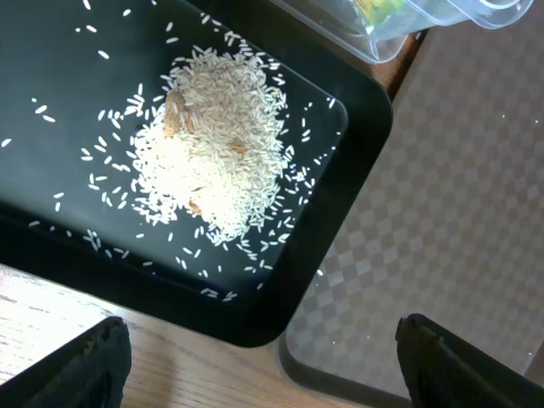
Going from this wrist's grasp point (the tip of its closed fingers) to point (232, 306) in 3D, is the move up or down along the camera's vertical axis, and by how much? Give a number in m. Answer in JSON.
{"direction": "down", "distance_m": 0.041}

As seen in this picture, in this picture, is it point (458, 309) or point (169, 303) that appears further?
point (458, 309)

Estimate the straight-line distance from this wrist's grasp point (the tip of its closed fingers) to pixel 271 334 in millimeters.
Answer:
159

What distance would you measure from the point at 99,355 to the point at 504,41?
0.347 m

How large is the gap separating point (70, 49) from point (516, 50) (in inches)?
12.85

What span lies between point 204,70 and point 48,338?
204 millimetres

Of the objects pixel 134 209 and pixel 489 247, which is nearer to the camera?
pixel 134 209

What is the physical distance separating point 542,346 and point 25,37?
0.508 m

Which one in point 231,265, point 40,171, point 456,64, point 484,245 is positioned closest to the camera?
point 40,171

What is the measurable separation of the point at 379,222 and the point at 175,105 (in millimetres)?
176

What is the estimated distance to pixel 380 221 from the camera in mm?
293

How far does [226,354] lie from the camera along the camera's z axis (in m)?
0.280

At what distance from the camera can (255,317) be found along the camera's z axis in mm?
264

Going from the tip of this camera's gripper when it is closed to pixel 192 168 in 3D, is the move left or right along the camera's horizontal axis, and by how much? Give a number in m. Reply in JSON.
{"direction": "left", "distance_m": 0.049}

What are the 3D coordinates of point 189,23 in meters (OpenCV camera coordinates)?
(-0.051, -0.112, 0.225)

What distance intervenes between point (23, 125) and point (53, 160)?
0.025 m

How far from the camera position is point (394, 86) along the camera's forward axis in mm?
273

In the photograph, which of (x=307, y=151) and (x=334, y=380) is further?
(x=334, y=380)

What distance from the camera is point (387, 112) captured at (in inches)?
9.41

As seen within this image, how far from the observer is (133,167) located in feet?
0.758

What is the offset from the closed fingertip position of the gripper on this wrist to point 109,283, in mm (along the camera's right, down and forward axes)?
(-96, 15, 128)

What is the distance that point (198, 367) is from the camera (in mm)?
276

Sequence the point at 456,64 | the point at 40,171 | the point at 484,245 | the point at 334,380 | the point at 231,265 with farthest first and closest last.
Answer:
1. the point at 484,245
2. the point at 334,380
3. the point at 456,64
4. the point at 231,265
5. the point at 40,171

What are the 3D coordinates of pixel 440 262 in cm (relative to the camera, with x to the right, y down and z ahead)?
(14.4, 5.0, 31.8)

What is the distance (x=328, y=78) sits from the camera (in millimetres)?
249

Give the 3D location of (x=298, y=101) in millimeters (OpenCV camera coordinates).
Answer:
(18, -71, 255)

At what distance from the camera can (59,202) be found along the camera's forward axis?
0.730 ft
